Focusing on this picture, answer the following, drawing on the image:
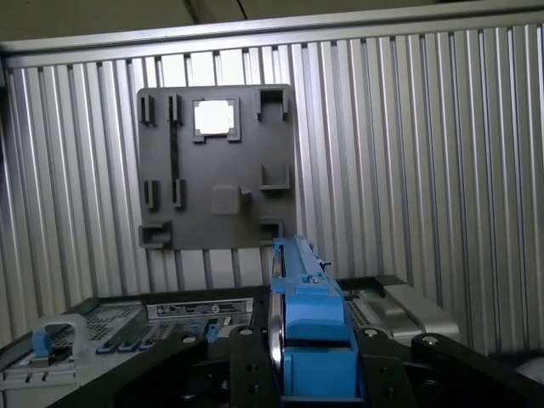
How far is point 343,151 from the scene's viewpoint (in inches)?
17.85

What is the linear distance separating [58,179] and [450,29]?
570 mm

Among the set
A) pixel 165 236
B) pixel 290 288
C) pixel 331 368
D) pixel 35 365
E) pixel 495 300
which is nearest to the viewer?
pixel 331 368

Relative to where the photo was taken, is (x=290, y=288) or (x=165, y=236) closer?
(x=290, y=288)

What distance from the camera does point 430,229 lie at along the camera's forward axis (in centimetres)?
45.7

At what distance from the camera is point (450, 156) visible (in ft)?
1.490

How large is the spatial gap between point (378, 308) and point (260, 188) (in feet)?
0.635

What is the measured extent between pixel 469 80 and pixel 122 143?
1.565 ft

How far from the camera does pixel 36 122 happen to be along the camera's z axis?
45.0 centimetres

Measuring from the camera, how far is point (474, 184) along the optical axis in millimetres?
455

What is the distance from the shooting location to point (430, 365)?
0.106 m

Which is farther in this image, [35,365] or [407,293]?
[407,293]

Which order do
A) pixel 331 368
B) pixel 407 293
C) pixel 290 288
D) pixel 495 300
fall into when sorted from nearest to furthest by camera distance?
pixel 331 368
pixel 290 288
pixel 407 293
pixel 495 300

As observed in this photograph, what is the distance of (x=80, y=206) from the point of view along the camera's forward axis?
45.0 cm

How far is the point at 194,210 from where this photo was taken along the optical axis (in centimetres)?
44.7

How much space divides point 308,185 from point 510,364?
1.250 feet

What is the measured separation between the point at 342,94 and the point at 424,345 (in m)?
0.400

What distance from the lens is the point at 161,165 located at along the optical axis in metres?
0.443

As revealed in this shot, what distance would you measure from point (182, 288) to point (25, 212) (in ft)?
0.775

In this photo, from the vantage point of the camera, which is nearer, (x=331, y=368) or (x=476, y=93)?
(x=331, y=368)

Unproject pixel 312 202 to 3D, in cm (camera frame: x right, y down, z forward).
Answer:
(5.5, -0.8, 45.4)

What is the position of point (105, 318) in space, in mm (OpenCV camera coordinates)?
(-197, 131, 398)

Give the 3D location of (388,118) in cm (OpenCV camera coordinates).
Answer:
(15.7, -12.2, 45.3)
